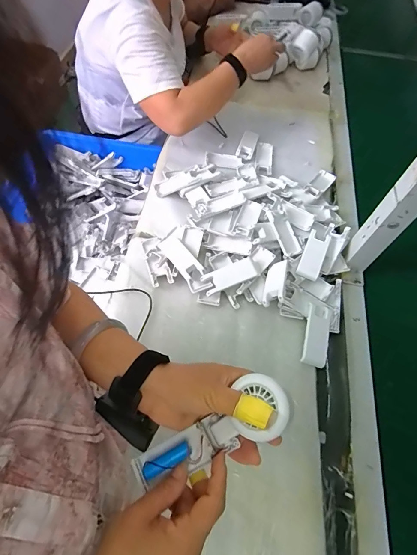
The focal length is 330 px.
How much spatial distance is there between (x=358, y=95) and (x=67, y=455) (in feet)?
4.774

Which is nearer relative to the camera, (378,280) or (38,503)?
(38,503)

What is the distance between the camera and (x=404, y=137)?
50.77 inches

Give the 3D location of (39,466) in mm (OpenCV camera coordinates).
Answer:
(-120, 132, 230)

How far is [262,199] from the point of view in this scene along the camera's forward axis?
662 millimetres

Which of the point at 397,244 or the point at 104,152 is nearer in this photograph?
the point at 397,244

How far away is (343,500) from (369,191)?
1354 millimetres

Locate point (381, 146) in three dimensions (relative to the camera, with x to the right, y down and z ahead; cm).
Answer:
(69.4, -53.7, 136.3)

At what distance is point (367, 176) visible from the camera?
1.495 meters

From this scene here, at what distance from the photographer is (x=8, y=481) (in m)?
0.213

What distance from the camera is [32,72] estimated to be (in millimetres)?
1847

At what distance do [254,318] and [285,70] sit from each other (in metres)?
0.788

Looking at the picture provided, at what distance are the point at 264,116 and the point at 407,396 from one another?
30.11 inches

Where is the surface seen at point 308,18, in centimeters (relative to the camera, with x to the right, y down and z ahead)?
(30.4, -80.2, 99.9)

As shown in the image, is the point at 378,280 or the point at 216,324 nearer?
the point at 216,324

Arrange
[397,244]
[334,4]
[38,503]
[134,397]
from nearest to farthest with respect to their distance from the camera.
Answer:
[38,503] → [134,397] → [397,244] → [334,4]

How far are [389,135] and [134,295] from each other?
49.36 inches

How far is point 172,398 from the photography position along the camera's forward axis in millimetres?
310

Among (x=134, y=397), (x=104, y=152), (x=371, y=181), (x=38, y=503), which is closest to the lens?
(x=38, y=503)

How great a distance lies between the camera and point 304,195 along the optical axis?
70.7 centimetres

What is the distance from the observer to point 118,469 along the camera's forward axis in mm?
384

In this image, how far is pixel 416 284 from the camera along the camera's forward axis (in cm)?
74.8

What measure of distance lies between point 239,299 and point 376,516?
1.161ft
